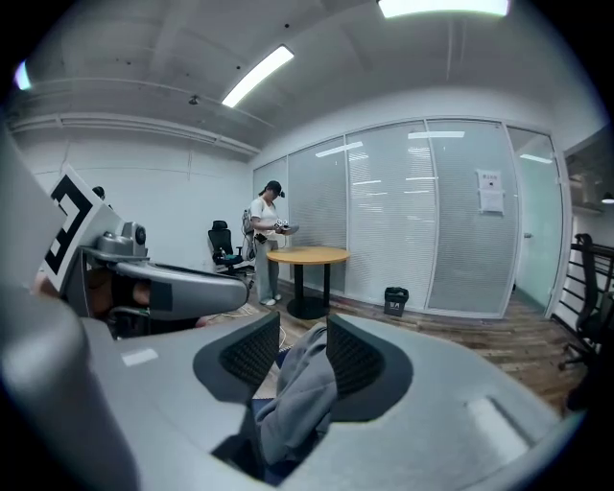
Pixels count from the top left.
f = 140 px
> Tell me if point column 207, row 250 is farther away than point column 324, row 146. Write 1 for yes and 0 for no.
1
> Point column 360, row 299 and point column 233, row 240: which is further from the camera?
Point column 233, row 240.
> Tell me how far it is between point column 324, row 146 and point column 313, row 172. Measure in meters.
0.44 m.
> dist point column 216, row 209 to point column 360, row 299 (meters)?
3.05 m.
